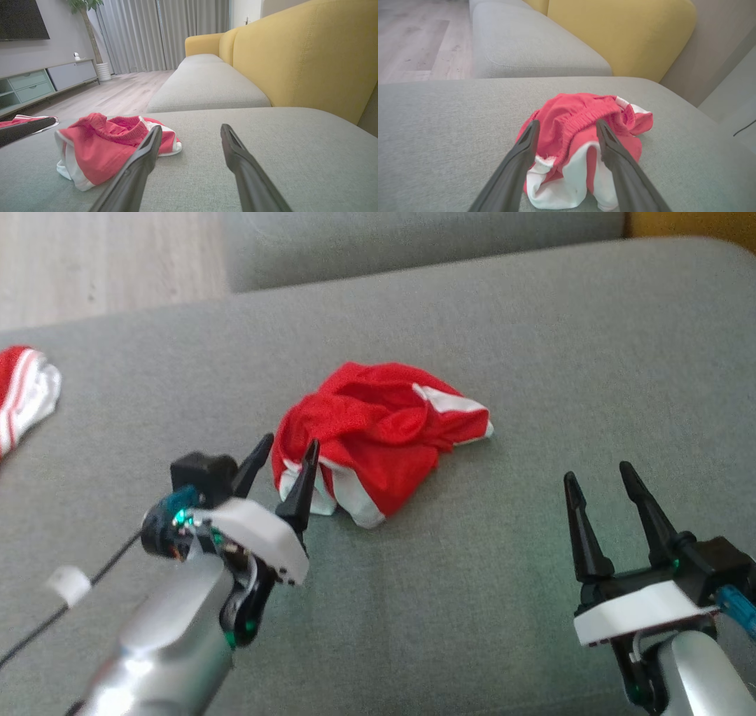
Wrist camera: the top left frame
Please report the distance between the lens and the spot at pixel [91, 153].
Answer: about 0.209 m
Please report the distance between the lens and the garment located at [103, 144].
Answer: about 0.223 m
Please report the distance between the lens and the spot at pixel [86, 23].
Answer: about 2.785 m
Please report the distance between the lens and the yellow backrest located at [295, 59].
Answer: about 0.480 m
